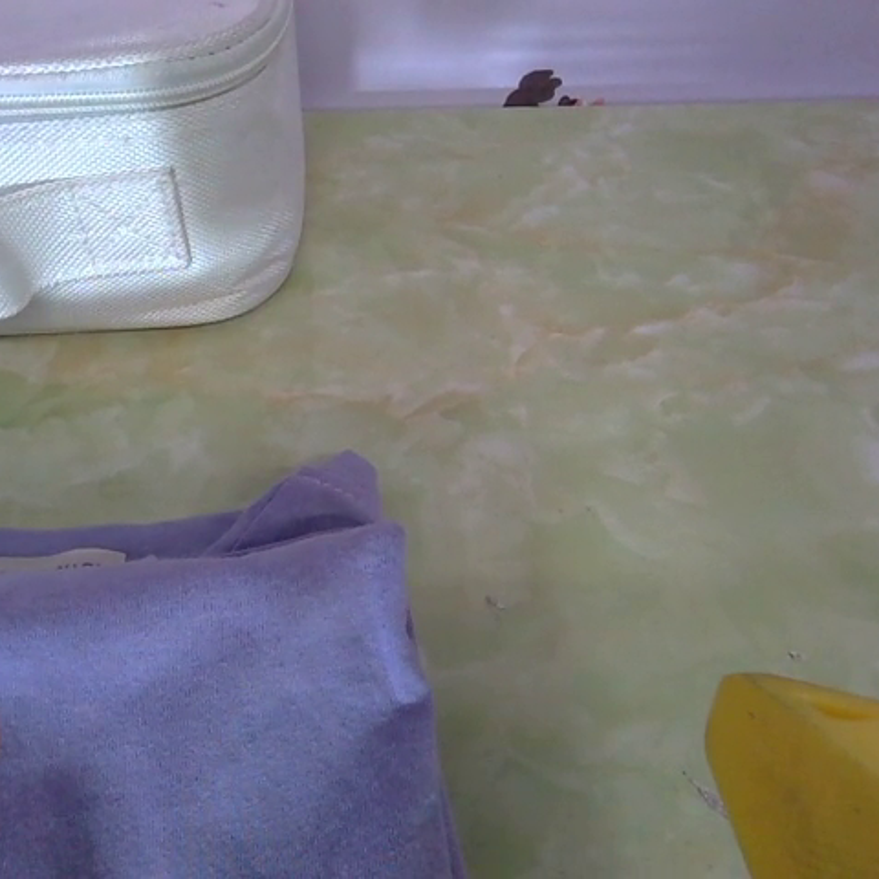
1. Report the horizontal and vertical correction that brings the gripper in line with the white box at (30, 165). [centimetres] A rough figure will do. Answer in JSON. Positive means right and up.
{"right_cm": -9, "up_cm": 4}
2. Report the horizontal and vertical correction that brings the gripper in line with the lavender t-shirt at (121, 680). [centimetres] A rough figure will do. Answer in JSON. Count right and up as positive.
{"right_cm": -4, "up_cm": -3}
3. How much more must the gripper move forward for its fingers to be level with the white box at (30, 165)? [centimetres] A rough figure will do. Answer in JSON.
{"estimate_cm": 14}
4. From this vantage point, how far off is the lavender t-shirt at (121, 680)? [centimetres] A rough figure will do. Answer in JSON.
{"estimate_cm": 13}
